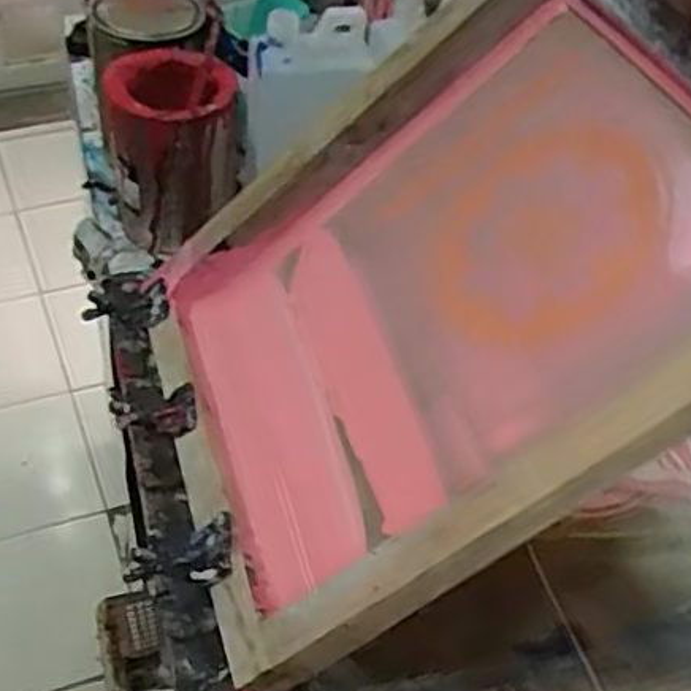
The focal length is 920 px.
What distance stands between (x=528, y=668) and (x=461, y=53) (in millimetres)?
425

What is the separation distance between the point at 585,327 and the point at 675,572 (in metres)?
0.217

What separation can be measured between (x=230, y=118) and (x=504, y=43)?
0.893ft

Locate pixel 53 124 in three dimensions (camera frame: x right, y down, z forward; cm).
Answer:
(-75.2, -56.7, 238.6)

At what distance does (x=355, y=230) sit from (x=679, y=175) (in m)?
0.250

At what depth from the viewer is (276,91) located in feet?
2.619

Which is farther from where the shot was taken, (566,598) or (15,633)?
(15,633)

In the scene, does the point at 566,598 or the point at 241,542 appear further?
the point at 566,598

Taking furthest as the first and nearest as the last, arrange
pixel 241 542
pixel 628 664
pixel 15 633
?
pixel 15 633 > pixel 628 664 > pixel 241 542

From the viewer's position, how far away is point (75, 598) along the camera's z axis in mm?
1482

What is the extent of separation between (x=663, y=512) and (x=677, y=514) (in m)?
0.010

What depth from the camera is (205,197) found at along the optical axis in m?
0.836

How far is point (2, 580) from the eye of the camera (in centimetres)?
151.2

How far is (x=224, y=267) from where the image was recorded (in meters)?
0.739

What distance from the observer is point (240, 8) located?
3.062ft

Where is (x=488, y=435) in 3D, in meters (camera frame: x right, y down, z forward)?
(0.081, 0.051, 0.524)

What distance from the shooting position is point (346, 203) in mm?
708

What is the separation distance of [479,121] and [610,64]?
110 millimetres

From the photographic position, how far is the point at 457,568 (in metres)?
0.489

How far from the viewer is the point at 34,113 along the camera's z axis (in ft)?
7.990

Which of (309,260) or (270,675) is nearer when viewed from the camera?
(270,675)

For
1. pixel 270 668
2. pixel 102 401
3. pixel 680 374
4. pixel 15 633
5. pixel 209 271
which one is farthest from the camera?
pixel 102 401

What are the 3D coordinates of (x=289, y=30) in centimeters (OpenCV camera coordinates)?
(-4.5, -24.6, 74.0)
